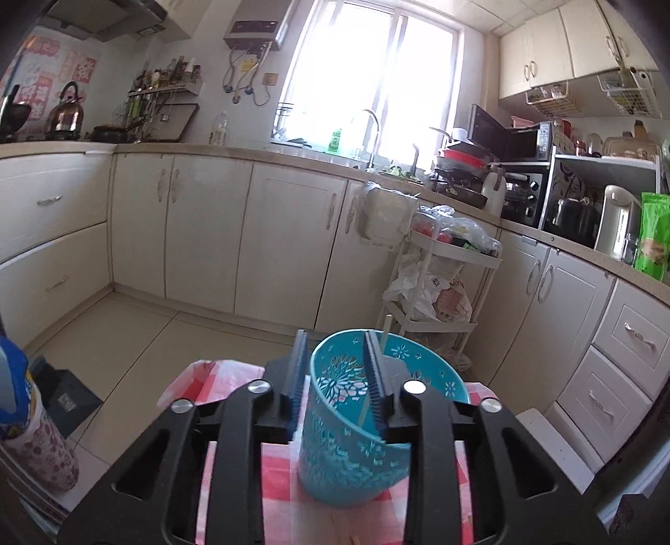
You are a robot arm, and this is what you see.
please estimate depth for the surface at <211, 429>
6.5 centimetres

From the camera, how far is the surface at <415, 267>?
88.1 centimetres

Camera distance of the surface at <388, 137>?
145.8 centimetres

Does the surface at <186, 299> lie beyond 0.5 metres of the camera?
Yes

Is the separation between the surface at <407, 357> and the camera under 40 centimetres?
Yes

